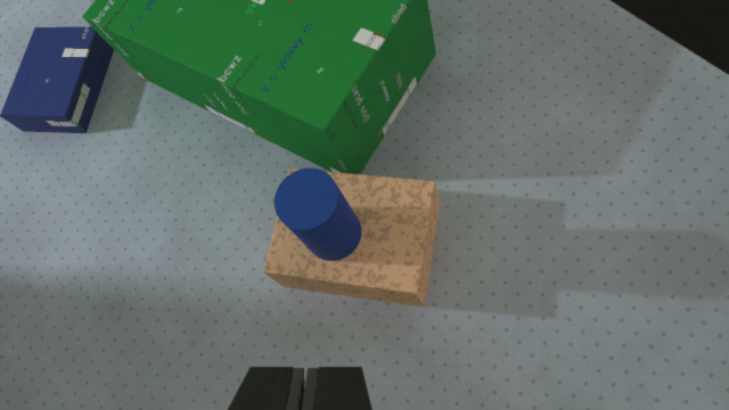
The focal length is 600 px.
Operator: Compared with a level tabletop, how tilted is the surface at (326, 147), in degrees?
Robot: 90
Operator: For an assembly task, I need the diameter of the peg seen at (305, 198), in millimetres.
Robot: 34
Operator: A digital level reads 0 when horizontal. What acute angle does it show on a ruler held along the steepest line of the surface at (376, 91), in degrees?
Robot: 90
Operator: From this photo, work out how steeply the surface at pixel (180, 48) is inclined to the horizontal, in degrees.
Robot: 0
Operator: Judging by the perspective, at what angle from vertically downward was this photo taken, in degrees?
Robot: 25
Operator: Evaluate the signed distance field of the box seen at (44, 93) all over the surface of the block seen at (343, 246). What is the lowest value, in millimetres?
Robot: 195
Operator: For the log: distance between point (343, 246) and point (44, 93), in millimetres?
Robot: 289
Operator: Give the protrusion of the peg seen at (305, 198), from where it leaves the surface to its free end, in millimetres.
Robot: 57
